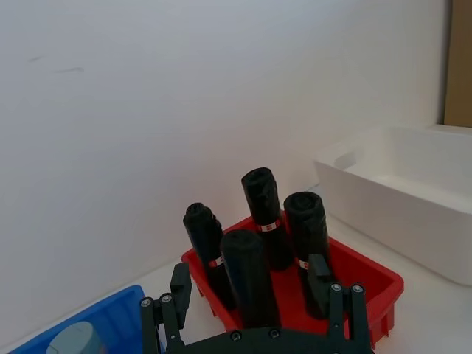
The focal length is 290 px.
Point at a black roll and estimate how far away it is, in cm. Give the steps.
Location: (246, 265)
Edge pixels: (230, 285), (269, 275)
Apparent span = √((269 − 230)² + (285 − 275)²) = 40 px
Physical span ≈ 3.8 cm
Depth = focal length × physical span / apparent span = 290 × 3.8 / 40 = 27.6 cm
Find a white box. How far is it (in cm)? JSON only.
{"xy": [426, 181], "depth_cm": 53.5}
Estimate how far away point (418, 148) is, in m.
0.530
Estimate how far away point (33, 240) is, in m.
0.419
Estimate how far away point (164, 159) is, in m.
0.481
